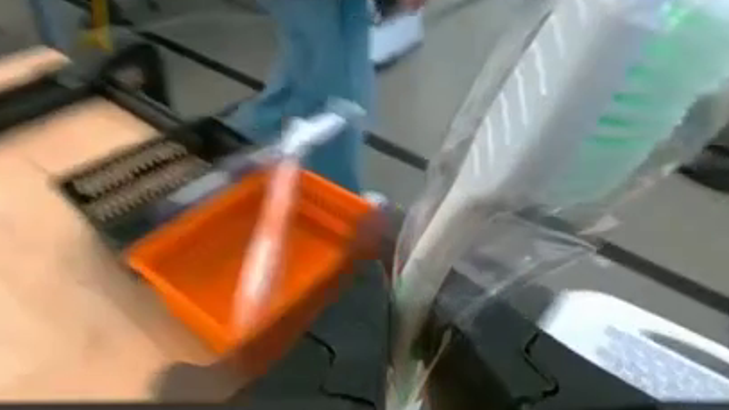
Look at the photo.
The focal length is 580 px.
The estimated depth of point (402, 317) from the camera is three inches.
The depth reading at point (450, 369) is three inches.
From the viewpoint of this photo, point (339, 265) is fifteen inches away.
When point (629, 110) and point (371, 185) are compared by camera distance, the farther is point (371, 185).
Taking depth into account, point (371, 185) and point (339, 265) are sixty-two inches apart.
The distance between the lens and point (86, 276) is eighteen inches.
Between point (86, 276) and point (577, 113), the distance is eighteen inches.
